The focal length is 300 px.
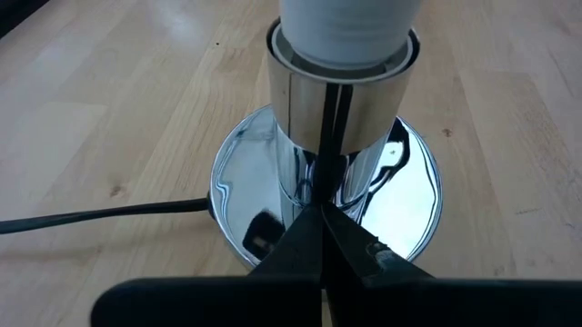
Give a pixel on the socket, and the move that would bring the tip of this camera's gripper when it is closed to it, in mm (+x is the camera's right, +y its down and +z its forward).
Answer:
(341, 101), offset (1, -35, -39)

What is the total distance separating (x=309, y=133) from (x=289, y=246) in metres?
0.03

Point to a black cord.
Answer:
[101, 216]

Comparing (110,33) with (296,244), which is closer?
(296,244)

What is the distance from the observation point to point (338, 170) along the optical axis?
0.09 metres

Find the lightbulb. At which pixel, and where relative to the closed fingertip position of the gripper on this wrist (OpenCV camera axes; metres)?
[346,28], offset (0.000, -0.047, -0.051)

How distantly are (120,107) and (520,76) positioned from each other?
9.80 inches

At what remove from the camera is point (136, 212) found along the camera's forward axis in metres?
0.13

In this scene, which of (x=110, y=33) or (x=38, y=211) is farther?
(x=110, y=33)

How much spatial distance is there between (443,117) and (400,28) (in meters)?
0.12

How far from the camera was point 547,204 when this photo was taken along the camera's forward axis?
133 mm

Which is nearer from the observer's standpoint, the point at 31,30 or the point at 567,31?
the point at 567,31

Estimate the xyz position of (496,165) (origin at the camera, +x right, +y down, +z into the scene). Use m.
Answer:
(0.101, 0.000, 0.146)

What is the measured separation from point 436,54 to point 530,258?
0.14m

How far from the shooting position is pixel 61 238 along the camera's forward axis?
0.13m

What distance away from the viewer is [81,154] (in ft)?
0.52

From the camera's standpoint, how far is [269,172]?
0.12 metres

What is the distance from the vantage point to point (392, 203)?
120mm

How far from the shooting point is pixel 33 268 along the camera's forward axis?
0.12m

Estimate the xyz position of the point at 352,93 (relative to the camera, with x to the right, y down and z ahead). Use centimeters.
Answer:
(1.4, -1.7, 6.8)
